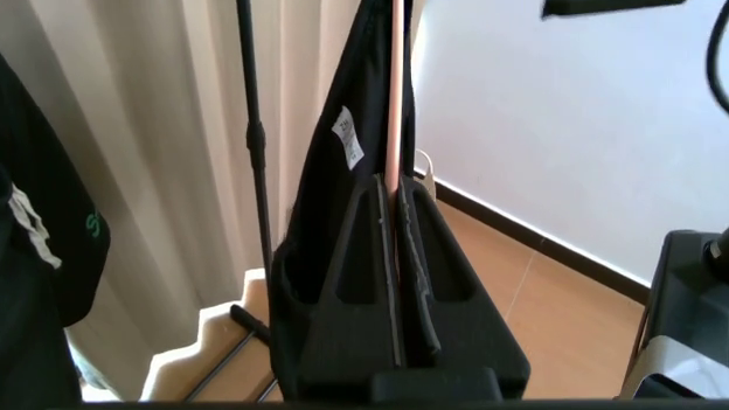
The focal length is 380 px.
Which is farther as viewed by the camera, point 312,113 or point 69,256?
point 312,113

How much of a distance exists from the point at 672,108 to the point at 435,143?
0.792 meters

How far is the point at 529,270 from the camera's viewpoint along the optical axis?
1.531 meters

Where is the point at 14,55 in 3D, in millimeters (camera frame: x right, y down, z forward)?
(-427, -183, 458)

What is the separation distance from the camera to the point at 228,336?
1207 millimetres

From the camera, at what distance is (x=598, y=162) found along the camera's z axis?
50.45 inches

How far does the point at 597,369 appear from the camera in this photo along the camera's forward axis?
1.255 meters

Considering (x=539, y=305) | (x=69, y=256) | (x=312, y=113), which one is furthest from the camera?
(x=539, y=305)

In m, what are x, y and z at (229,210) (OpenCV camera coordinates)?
(-0.366, 0.015, 1.028)

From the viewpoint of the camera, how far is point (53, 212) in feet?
1.607

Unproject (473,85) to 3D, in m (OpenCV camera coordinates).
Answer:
(0.399, -0.439, 1.400)

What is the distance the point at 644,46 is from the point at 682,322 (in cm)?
96.4

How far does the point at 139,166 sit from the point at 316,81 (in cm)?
51.5

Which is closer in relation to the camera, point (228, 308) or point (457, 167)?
point (228, 308)

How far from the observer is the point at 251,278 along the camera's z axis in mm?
1340

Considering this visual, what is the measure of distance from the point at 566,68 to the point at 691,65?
303 millimetres

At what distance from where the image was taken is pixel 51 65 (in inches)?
19.65

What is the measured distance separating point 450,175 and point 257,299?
94.4 centimetres

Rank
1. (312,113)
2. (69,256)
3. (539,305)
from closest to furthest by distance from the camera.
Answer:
(69,256) → (312,113) → (539,305)

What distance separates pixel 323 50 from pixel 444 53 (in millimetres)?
582

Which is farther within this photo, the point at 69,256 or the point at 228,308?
the point at 228,308

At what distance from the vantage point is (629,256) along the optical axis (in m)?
1.395

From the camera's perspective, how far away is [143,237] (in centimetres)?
79.4
